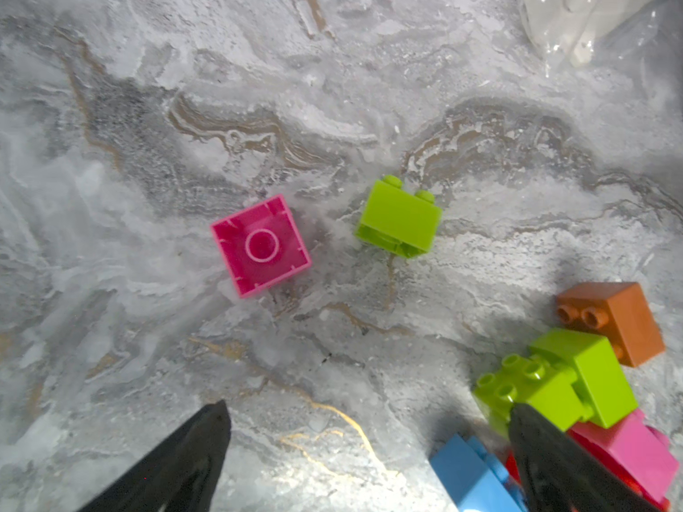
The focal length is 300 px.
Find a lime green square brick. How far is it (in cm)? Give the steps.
Position in the image: (399, 220)
Edge pixels: (366, 204), (435, 231)
Size in the image = sqrt((435 - 366)**2 + (231 - 204)**2) = 74 px
Real size ~ 3.1 cm
Distance = focal length * real size / size in the image = 300 * 3.1 / 74 = 12.6 cm
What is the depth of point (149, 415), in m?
0.132
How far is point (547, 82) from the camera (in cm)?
18.1
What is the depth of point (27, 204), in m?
0.135
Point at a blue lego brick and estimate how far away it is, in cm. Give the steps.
Position in the image: (486, 495)
Edge pixels: (459, 509), (508, 474)
Size in the image = sqrt((508 - 459)**2 + (509 - 474)**2) = 60 px
Real size ~ 2.4 cm
Distance = focal length * real size / size in the image = 300 * 2.4 / 60 = 12.0 cm
